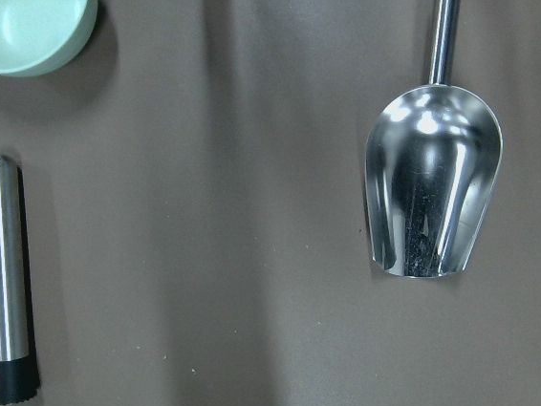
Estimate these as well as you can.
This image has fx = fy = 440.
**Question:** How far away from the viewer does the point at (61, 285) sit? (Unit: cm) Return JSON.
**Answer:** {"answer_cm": 38}

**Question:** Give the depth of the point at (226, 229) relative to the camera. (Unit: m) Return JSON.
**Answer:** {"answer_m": 0.37}

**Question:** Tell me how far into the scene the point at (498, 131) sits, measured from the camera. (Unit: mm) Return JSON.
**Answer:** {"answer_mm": 312}

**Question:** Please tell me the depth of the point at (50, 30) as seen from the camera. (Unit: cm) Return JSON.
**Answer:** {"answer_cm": 39}

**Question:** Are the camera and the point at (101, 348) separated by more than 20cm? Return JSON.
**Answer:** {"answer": true}

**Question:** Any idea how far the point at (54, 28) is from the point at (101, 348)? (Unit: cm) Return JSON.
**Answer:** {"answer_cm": 28}

